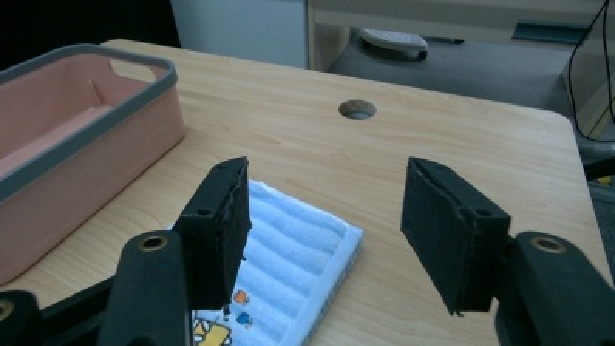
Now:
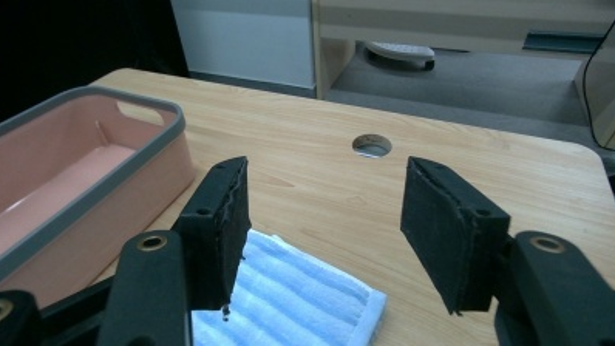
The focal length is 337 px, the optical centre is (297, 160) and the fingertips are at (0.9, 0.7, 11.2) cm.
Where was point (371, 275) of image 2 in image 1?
[350, 218]
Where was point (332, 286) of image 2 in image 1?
[313, 223]
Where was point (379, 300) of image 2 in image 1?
[355, 234]
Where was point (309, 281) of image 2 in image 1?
[292, 220]
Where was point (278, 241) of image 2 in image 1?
[264, 186]
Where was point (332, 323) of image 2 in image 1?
[311, 254]
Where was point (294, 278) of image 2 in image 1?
[277, 217]
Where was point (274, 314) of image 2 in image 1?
[257, 248]
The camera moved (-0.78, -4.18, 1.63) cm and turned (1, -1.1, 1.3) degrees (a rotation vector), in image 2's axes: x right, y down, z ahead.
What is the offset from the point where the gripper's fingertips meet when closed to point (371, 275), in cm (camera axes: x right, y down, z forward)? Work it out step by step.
In image 1: (350, 218)
Lens distortion: small
Without the rotation = (350, 218) rotated by (-1, 1.1, -1.3) degrees = (358, 223)
Shift in y = 223 - 275 = -52 px
Pixels from centre = 223 - 160 = 63 px
Depth = (focal length * move down - pixels from centre * move ahead) / shift = (337 * (-4.18) - 63 * 1.63) / (-52) = (-1408.66 - 102.69) / (-52) = -1511.35 / (-52) = 29.1 cm
Right of the camera = (x - centre x) * depth / focal length = (371 - 297) * 29.1 / 337 = 6.4 cm
Down from the camera = (y - centre y) * depth / focal length = (275 - 160) * 29.1 / 337 = 9.9 cm
Offset = (right, down, depth) - fingertips = (6.4, 9.9, 29.1) - (0.9, 0.7, 11.2) = (5.5, 9.2, 17.9) cm
Between the fingers? no
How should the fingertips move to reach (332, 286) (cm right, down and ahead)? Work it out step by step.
In image 1: (313, 223)
Lens distortion: small
Without the rotation = (313, 223) rotated by (-1, 1.1, -1.3) degrees = (321, 229)
Shift in y = 229 - 286 = -57 px
Pixels from centre = 229 - 160 = 69 px
Depth = (focal length * move down - pixels from centre * move ahead) / shift = (337 * (-4.18) - 69 * 1.63) / (-57) = (-1408.66 - 112.47) / (-57) = -1521.13 / (-57) = 26.7 cm
Right of the camera = (x - centre x) * depth / focal length = (332 - 297) * 26.7 / 337 = 2.8 cm
Down from the camera = (y - centre y) * depth / focal length = (286 - 160) * 26.7 / 337 = 10.0 cm
Offset = (right, down, depth) - fingertips = (2.8, 10.0, 26.7) - (0.9, 0.7, 11.2) = (1.9, 9.3, 15.5) cm
Between the fingers? no
